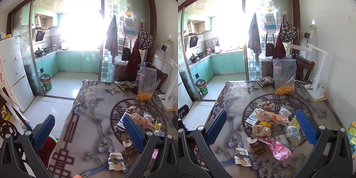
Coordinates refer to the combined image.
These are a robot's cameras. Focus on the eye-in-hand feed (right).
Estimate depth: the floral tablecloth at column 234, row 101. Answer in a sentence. Looking through the camera, the floral tablecloth at column 234, row 101 is about 56.5 centimeters away.
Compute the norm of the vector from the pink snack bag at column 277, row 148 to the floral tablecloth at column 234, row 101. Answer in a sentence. The 3D distance between the pink snack bag at column 277, row 148 and the floral tablecloth at column 234, row 101 comes to 43.4 centimeters.
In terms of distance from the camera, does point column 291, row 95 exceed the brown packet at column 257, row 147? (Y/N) Y
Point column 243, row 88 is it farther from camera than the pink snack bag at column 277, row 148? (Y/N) Y
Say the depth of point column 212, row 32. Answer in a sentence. From the viewpoint of this photo, point column 212, row 32 is 212.8 centimeters away.
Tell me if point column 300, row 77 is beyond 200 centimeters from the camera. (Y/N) N
